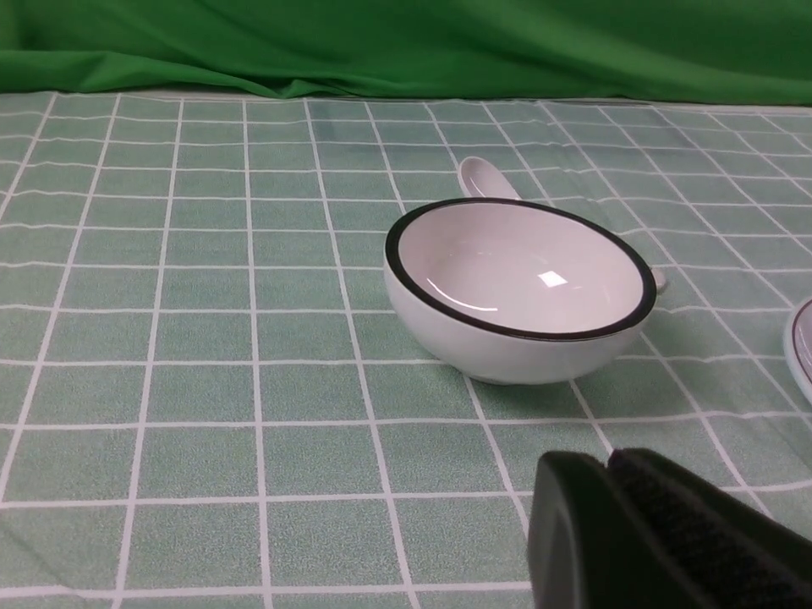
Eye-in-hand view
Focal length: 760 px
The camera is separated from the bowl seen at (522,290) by 14.3 inches.
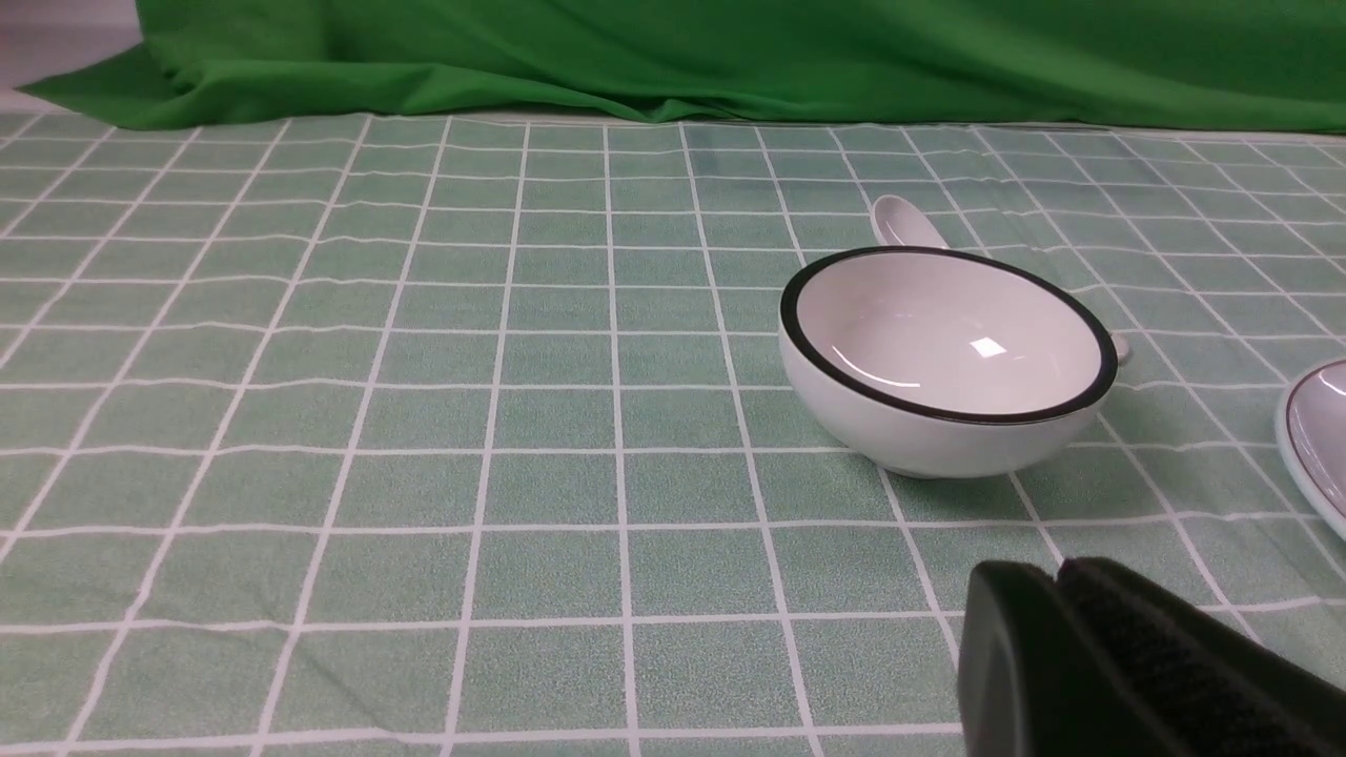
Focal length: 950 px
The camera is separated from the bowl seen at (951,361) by 14.3 inches.
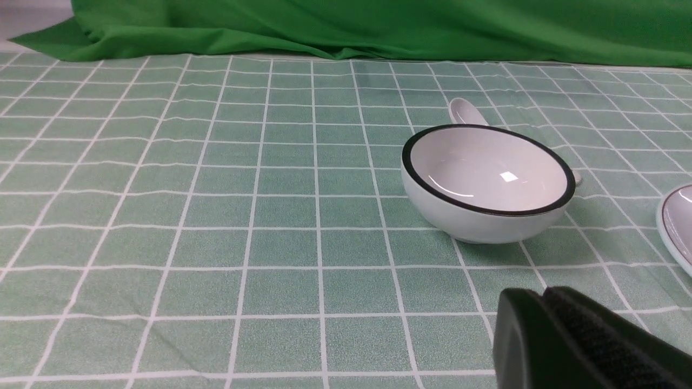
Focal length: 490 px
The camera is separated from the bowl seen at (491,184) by 14.2 inches.
